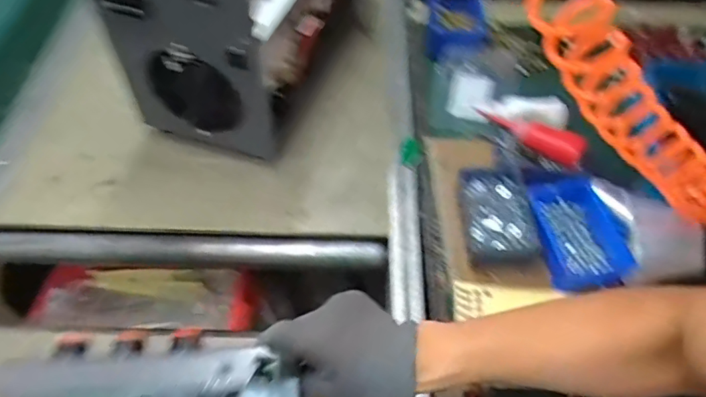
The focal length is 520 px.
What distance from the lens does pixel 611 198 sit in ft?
2.397

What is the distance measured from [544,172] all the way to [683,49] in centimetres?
47.5

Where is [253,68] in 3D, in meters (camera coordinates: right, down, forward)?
(-0.129, -0.168, 0.672)

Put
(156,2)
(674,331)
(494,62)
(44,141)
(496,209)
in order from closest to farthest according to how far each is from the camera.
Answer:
(674,331) < (156,2) < (496,209) < (44,141) < (494,62)

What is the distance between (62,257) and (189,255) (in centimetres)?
19.0

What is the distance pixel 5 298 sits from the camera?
83.4cm

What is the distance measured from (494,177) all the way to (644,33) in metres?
0.529

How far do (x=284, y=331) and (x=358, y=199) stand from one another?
0.444m

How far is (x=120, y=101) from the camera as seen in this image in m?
0.821

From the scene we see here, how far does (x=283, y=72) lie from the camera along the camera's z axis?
2.661 ft

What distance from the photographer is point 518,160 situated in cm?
77.5

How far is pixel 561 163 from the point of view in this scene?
0.768 metres

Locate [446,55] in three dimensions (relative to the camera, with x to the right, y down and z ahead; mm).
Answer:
(169, -259, 942)

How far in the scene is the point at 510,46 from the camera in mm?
1032

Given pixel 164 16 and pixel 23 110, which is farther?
pixel 23 110

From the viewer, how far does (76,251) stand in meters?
0.773

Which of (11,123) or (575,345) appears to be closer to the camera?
(575,345)

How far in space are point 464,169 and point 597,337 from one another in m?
0.423

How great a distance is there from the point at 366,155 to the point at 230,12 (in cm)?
35.8

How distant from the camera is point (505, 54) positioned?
1016 mm

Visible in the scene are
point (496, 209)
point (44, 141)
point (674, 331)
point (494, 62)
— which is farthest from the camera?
point (494, 62)

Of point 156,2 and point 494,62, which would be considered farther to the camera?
point 494,62

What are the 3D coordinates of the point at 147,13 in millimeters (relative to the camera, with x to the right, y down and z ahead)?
(-253, -227, 641)
